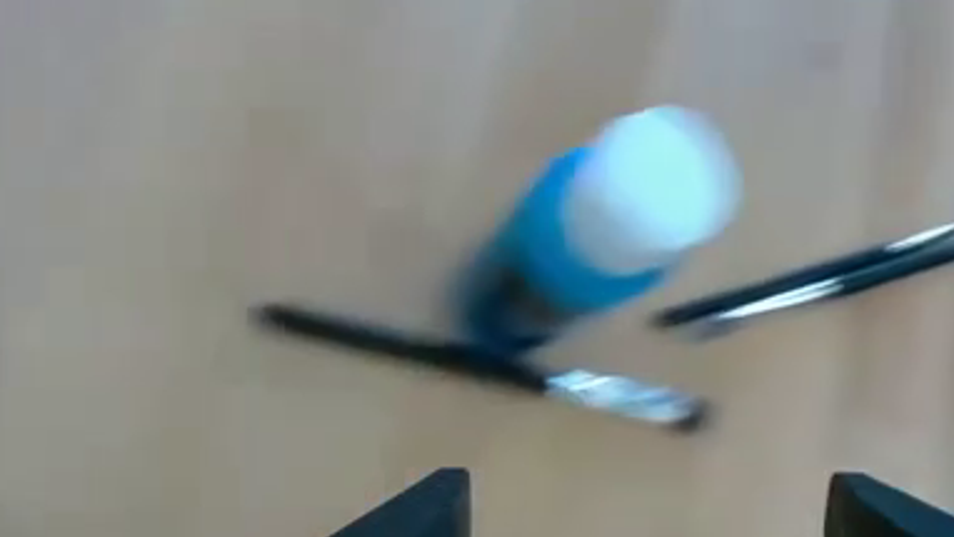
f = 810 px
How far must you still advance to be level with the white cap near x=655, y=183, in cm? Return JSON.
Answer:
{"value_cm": 5.4}
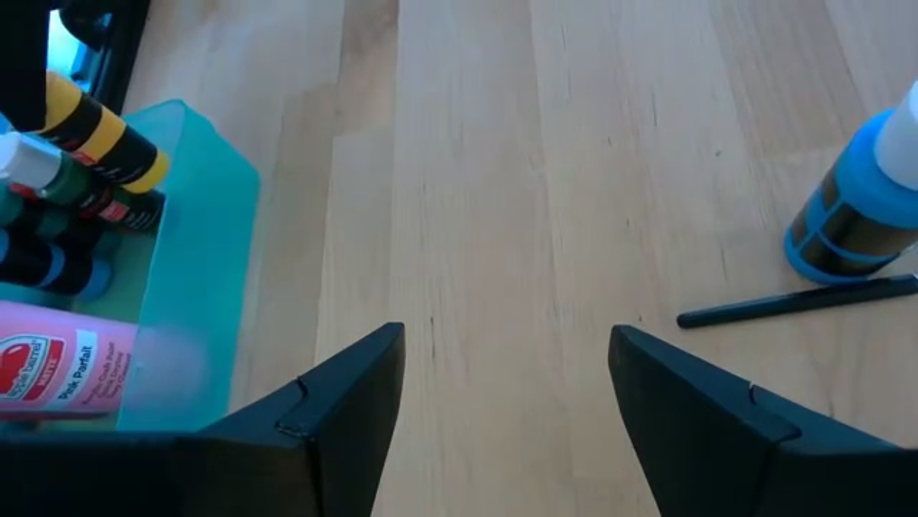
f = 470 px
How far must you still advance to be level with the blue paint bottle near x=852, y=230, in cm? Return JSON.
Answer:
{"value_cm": 4.4}
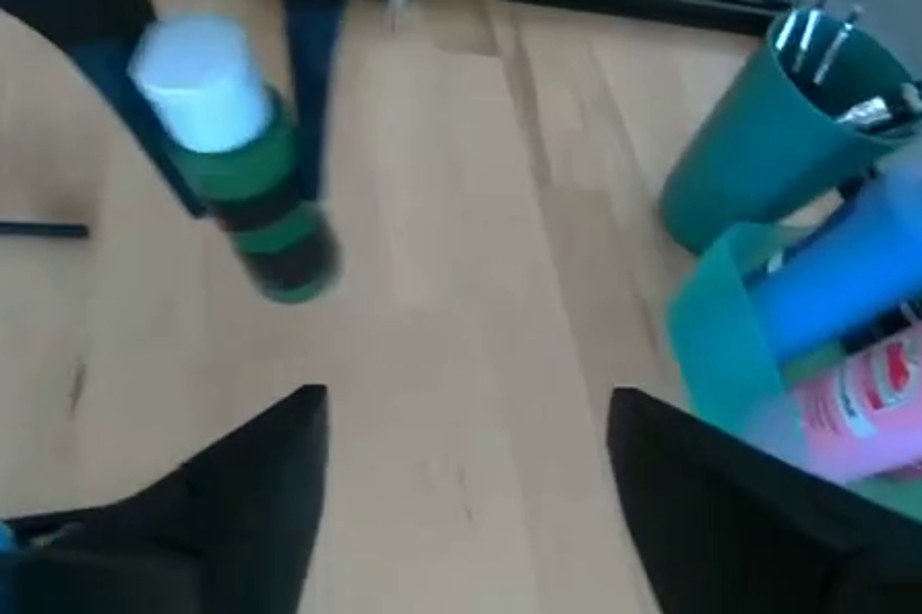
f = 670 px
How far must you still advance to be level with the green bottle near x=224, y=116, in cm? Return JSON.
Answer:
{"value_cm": 6.8}
